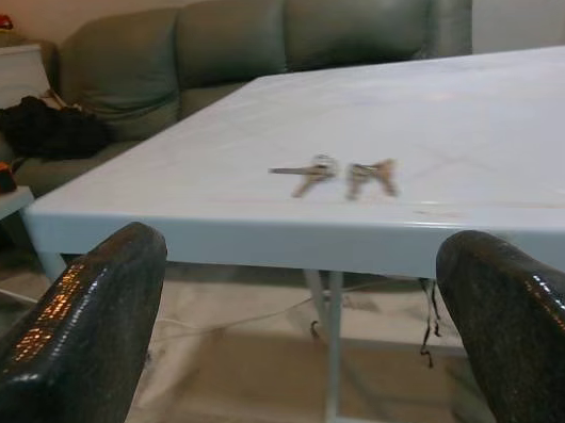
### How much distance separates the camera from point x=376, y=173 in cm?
36.8 centimetres

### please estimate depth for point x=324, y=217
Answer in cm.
30.6 centimetres

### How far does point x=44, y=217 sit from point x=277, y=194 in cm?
21.0 centimetres

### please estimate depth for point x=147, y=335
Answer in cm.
8.9 centimetres

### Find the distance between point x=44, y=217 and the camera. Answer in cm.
37.7 centimetres

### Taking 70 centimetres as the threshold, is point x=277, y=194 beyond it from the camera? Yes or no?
no

